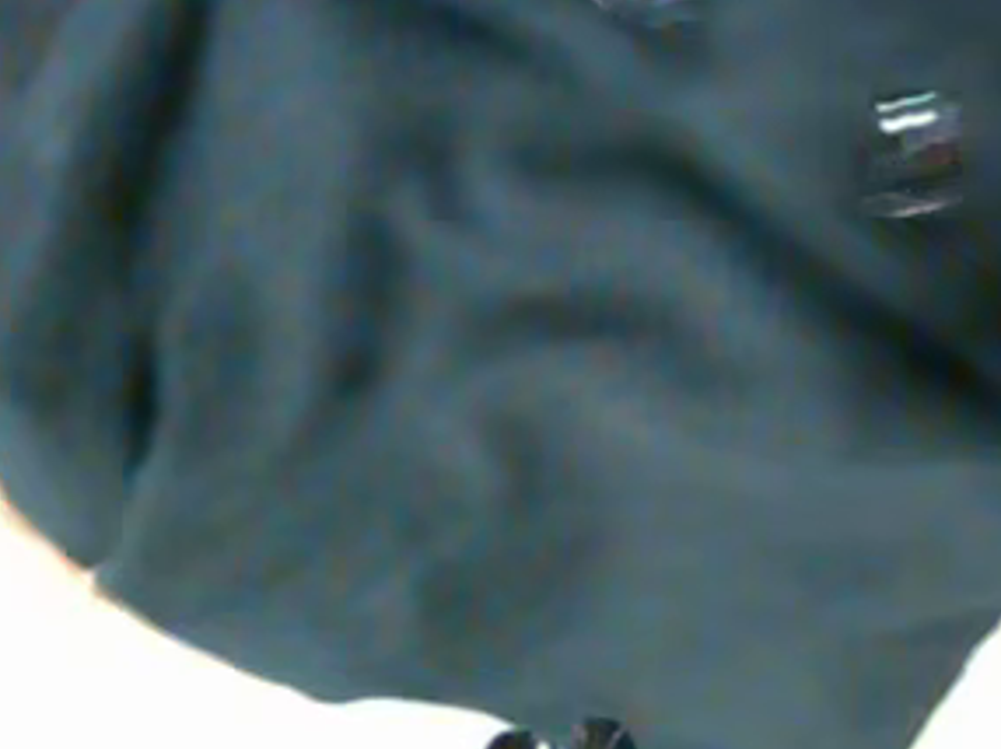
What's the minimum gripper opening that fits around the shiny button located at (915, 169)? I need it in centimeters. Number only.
1.3
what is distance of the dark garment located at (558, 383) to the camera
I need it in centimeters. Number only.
18.7
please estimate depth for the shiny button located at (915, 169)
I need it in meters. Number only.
0.161
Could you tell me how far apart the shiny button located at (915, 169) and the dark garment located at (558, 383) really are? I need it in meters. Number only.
0.064
